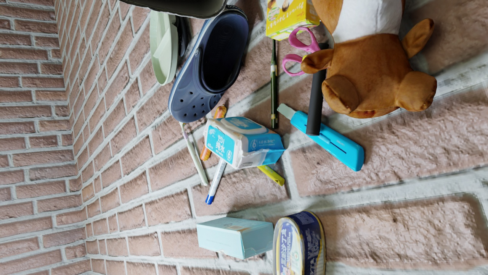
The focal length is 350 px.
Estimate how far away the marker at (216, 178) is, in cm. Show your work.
Edge pixels: (224, 160), (207, 204)
True size across the view ≈ 10.5 cm
Size in pixels = sqrt((224 - 207)^2 + (204 - 160)^2) = 47 px
Depth = focal length * true size / size in pixels = 350 * 10.5 / 47 = 78.2 cm
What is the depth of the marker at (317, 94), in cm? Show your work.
Edge pixels: (323, 43), (312, 135)
True size across the view ≈ 13.3 cm
Size in pixels = sqrt((323 - 312)^2 + (135 - 43)^2) = 93 px
Depth = focal length * true size / size in pixels = 350 * 13.3 / 93 = 50.1 cm
